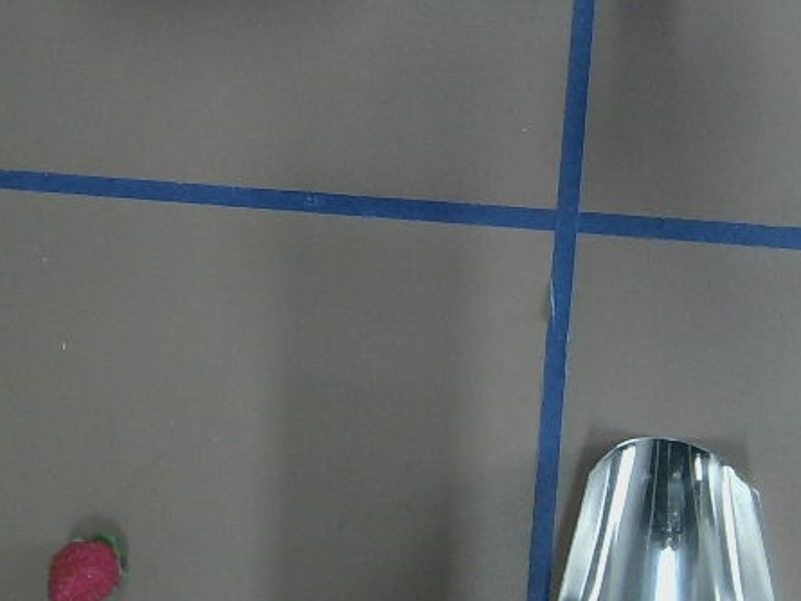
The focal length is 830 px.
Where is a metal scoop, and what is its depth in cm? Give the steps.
Location: (665, 574)
Edges: (573, 545), (762, 545)
Apparent span = 762 - 573 = 189 px
Physical span: about 8.0 cm
Depth = focal length * physical span / apparent span = 830 * 8.0 / 189 = 35.1 cm
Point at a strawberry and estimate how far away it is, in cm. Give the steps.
Location: (85, 571)
Edges: (49, 574), (121, 574)
Apparent span = 121 - 49 = 72 px
Physical span: about 3.1 cm
Depth = focal length * physical span / apparent span = 830 * 3.1 / 72 = 35.7 cm
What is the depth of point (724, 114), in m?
0.38
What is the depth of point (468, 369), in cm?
38.7
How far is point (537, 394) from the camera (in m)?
0.38
